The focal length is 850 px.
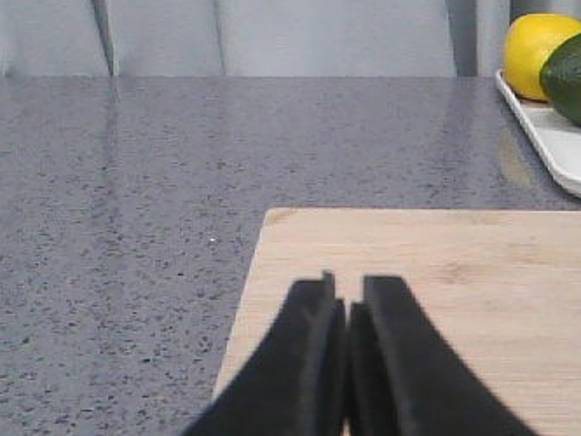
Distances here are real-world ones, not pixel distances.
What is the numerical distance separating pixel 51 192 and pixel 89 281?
0.114 metres

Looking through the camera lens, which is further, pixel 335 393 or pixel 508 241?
pixel 508 241

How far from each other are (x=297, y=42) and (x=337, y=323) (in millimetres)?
595

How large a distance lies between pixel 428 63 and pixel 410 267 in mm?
387

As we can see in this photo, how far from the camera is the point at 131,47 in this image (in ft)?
2.260

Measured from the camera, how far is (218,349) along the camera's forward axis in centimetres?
31.8

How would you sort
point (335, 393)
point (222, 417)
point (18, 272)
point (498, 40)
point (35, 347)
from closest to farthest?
point (222, 417)
point (335, 393)
point (35, 347)
point (18, 272)
point (498, 40)

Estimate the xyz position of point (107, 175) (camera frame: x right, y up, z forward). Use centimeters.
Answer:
(-10.3, 2.5, 49.3)

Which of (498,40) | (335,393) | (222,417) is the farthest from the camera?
(498,40)

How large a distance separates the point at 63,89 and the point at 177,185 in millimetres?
242

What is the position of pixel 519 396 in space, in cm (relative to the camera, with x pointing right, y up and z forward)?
(6.8, -5.3, 25.9)

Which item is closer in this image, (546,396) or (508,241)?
(546,396)

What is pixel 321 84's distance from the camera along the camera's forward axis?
673mm

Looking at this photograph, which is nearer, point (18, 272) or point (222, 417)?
point (222, 417)

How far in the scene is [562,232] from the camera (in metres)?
0.364

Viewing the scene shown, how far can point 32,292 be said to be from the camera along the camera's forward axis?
0.365 metres

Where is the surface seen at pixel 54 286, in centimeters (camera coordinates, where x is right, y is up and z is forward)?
(-9.7, -2.8, 36.9)

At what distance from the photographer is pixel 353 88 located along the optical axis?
659mm

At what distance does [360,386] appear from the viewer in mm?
111

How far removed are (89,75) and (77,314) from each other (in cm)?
39.8

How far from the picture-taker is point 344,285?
325 mm

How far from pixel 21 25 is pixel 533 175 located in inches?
16.89

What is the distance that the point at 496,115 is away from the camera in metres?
0.580
